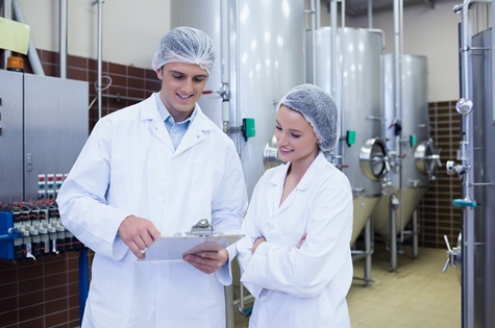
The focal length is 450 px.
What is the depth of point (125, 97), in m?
3.432
